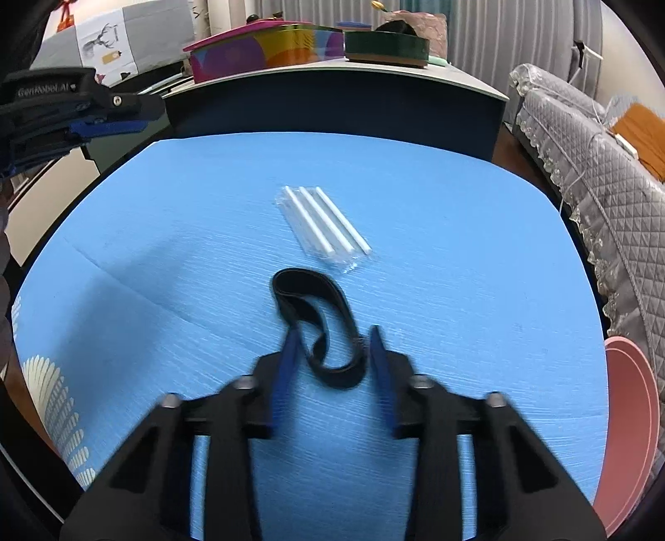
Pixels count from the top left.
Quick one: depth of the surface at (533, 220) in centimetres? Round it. 20 centimetres
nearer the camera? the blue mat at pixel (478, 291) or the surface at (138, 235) the blue mat at pixel (478, 291)
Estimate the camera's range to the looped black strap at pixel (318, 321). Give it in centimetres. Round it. 14 centimetres
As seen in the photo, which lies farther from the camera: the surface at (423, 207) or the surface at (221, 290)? the surface at (423, 207)
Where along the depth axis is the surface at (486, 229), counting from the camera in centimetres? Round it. 19 centimetres
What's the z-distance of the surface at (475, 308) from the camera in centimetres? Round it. 15 centimetres
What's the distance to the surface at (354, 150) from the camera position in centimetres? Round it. 28 centimetres
